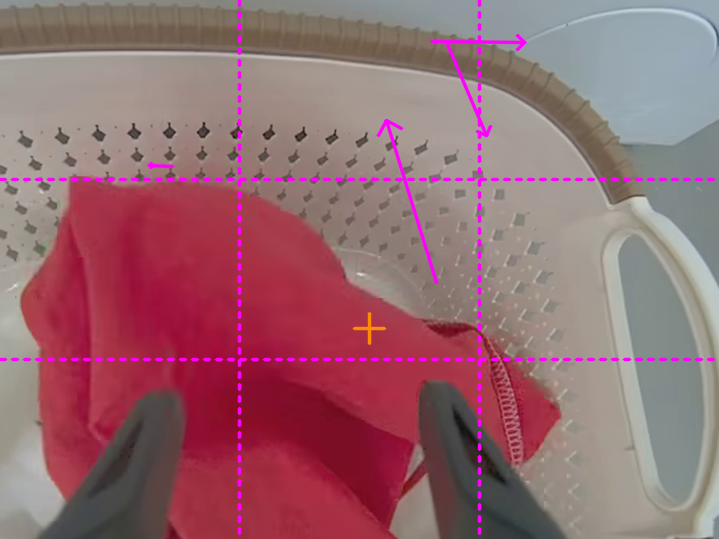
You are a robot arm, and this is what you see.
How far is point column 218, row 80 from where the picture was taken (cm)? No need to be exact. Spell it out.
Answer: twenty-one centimetres
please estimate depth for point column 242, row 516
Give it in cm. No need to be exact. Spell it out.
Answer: seventeen centimetres
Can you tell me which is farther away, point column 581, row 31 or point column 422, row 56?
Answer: point column 581, row 31
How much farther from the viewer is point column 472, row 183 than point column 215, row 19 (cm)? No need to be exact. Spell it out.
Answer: six centimetres
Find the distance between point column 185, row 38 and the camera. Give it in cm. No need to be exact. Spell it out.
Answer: nineteen centimetres
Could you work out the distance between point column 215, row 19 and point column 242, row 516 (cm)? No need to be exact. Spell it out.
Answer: fifteen centimetres
